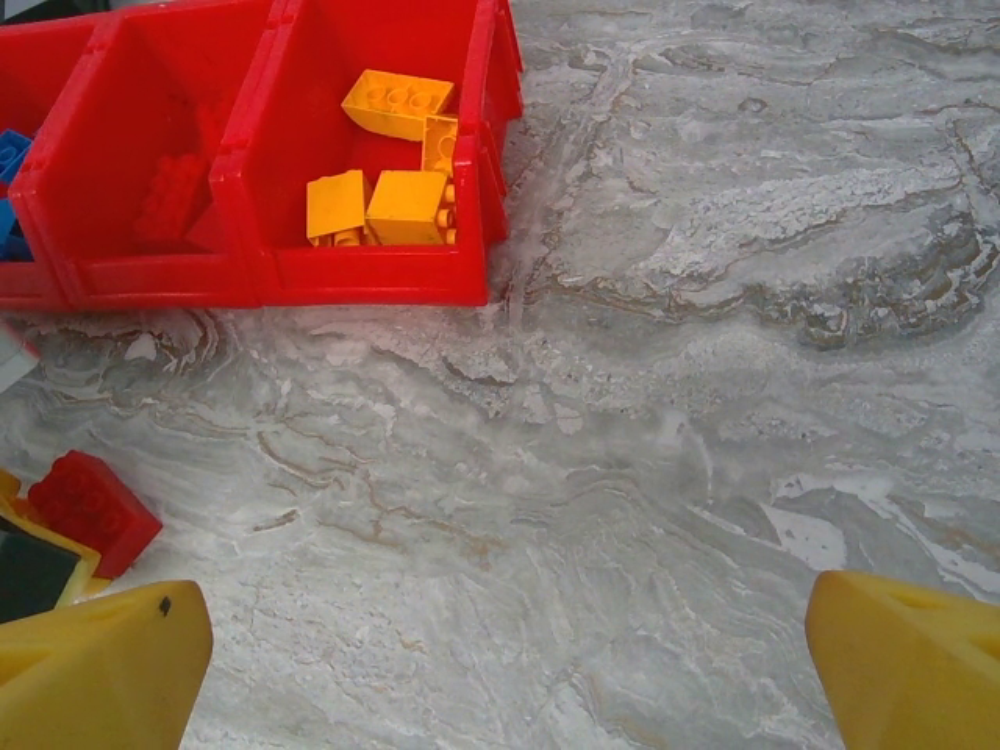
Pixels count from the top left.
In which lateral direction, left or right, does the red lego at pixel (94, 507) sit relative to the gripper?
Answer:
That's left.
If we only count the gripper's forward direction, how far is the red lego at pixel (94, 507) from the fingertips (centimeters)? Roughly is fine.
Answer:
Around 17 cm forward.
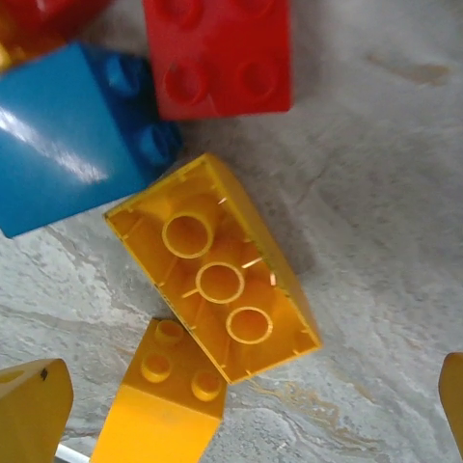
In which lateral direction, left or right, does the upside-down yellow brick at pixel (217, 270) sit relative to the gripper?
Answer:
That's left.
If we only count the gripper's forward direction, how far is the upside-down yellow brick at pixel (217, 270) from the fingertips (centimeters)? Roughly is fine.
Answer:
Around 2 cm forward.
